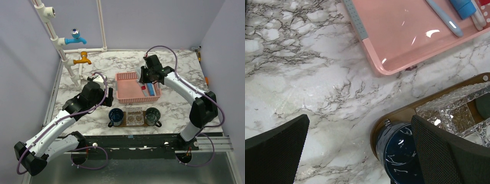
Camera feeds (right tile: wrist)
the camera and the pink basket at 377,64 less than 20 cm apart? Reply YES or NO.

NO

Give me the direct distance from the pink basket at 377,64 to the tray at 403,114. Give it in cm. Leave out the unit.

11.3

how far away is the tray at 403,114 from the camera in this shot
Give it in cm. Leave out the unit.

31.4

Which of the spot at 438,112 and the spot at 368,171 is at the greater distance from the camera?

spot at 368,171

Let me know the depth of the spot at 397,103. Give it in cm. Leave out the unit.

34.3

